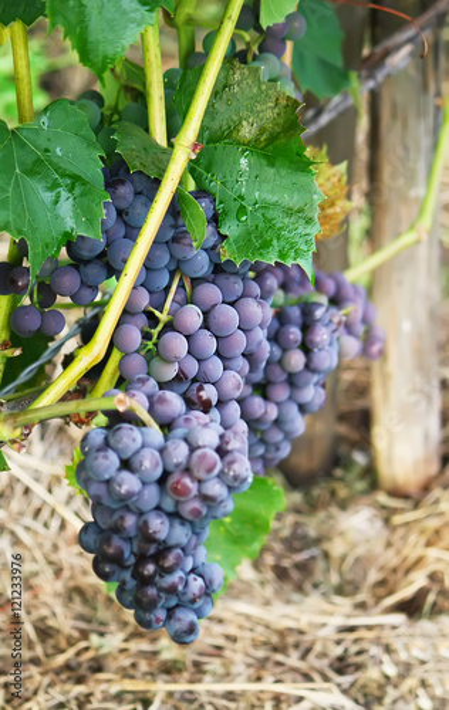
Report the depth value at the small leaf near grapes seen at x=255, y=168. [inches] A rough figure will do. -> 27 inches
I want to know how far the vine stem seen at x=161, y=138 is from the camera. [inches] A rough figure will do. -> 27 inches
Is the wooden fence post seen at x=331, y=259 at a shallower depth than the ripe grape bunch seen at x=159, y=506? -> no
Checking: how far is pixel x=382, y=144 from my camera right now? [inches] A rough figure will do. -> 47 inches
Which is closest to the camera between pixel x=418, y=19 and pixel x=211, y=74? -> pixel x=211, y=74
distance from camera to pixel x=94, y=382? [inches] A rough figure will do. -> 27 inches
